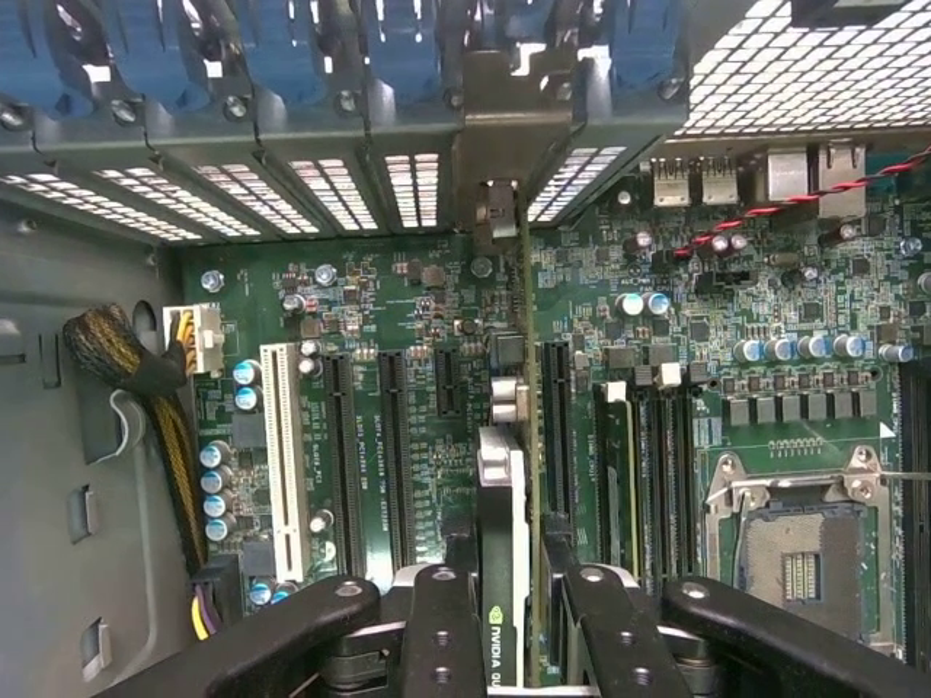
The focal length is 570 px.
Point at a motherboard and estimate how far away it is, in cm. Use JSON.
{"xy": [716, 420], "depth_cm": 22.4}
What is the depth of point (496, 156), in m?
0.12
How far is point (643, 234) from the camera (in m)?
0.21
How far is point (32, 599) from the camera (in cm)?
13.6
